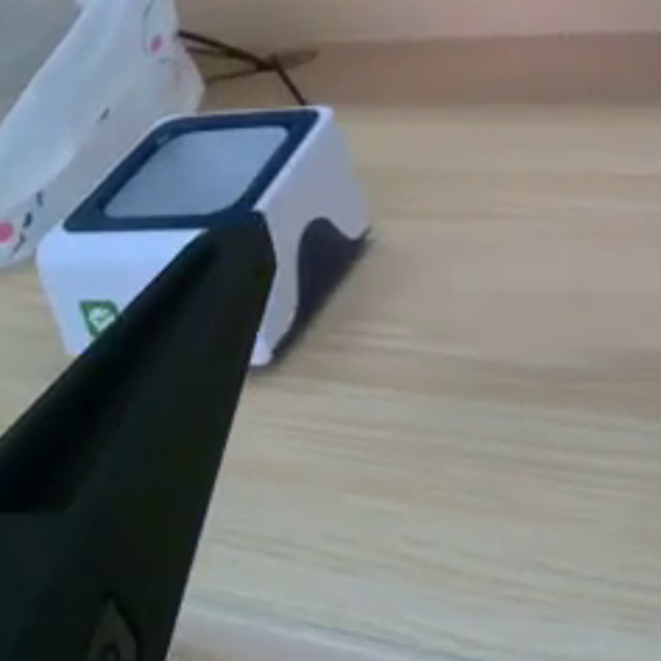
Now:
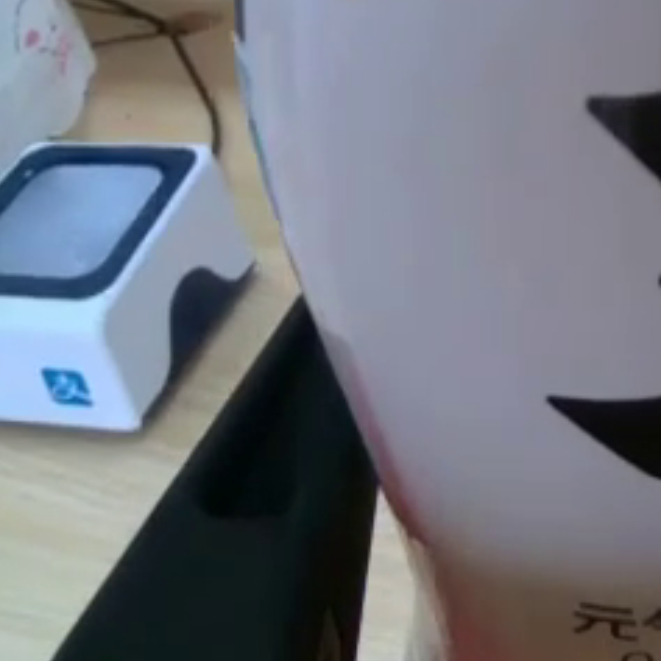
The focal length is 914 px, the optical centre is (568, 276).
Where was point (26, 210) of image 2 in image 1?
[160, 168]
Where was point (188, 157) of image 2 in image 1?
[311, 115]
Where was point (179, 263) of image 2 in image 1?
[305, 209]
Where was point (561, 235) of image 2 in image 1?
out of view
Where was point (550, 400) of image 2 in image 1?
out of view
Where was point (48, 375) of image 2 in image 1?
hidden
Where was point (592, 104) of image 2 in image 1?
out of view
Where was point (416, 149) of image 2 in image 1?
out of view
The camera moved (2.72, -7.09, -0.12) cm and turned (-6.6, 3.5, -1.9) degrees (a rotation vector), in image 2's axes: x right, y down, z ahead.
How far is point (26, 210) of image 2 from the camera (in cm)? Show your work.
Same point in image 1: (160, 168)
Lens distortion: small
Corrected for the turn = (160, 168) rotated by (6.6, -3.5, 1.9) degrees = (87, 39)
Parallax in y = 39 − 210 = -171 px
Pixels from centre = 39 − 276 = -237 px
Depth = (focal length × move down − pixels from centre × move ahead) ÷ parallax = (914 × (-7.09) − (-237) × (-0.12)) ÷ (-171) = (-6480.26 − 28.44) ÷ (-171) = -6508.7 ÷ (-171) = 38.1 cm
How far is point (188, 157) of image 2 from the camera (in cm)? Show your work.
Same point in image 1: (311, 115)
Lens distortion: small
Corrected for the turn = (311, 115) rotated by (6.6, -3.5, 1.9) degrees = (249, -11)
Parallax in y = -11 − 157 = -168 px
Pixels from centre = -11 − 276 = -287 px
Depth = (focal length × move down − pixels from centre × move ahead) ÷ parallax = (914 × (-7.09) − (-287) × (-0.12)) ÷ (-168) = (-6480.26 − 34.44) ÷ (-168) = -6514.7 ÷ (-168) = 38.8 cm
